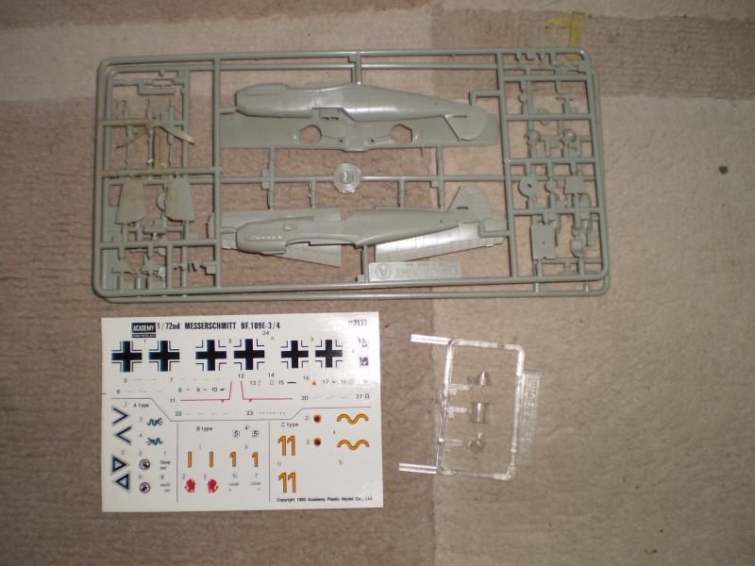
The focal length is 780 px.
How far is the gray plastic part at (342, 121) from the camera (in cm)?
36.8
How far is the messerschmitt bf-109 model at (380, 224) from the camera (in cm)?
36.2
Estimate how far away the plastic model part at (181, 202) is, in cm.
36.2
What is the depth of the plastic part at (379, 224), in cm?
36.2
